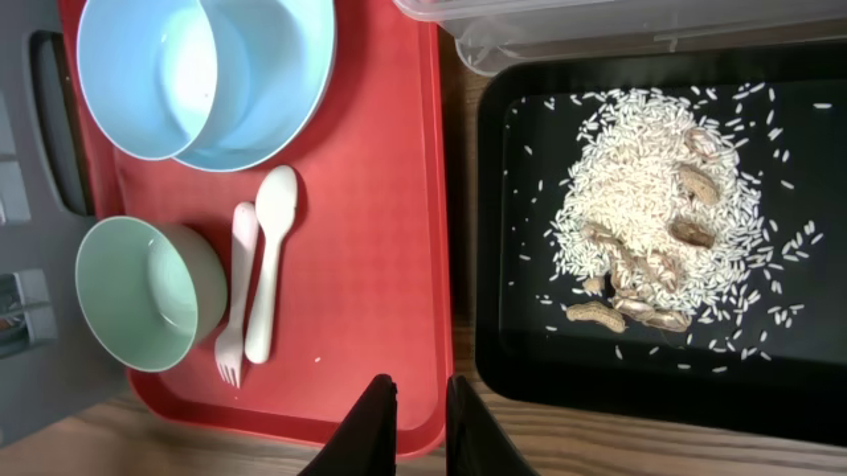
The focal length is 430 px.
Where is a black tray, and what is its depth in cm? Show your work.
Position in the image: (777, 397)
Opposite edges: (661, 56), (661, 418)
Span in pixels = 418 - 56 = 362 px
Real span ≈ 18.8 cm
Distance from the camera = focal length × real span / span in pixels = 430 × 18.8 / 362 = 22.3 cm
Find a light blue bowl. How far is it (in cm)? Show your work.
Position in the image: (160, 48)
Opposite edges: (81, 79), (248, 79)
Span in pixels = 248 - 81 = 167 px
Real span ≈ 11.5 cm
Distance from the camera = focal length × real span / span in pixels = 430 × 11.5 / 167 = 29.6 cm
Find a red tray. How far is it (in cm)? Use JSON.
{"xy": [363, 304], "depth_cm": 30.9}
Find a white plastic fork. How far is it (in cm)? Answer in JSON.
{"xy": [245, 224], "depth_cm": 32.0}
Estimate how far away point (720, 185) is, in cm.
22.8
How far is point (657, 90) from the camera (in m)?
0.233
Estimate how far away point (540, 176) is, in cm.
25.8
